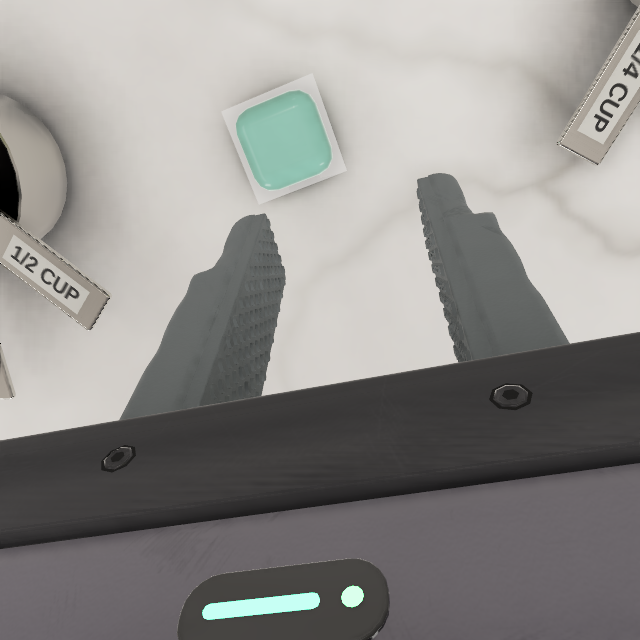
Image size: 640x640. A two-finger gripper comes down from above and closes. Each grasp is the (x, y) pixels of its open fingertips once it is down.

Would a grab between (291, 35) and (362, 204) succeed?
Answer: Yes

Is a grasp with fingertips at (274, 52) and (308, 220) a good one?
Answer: Yes

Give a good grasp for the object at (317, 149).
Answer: [[220, 168], [354, 113]]

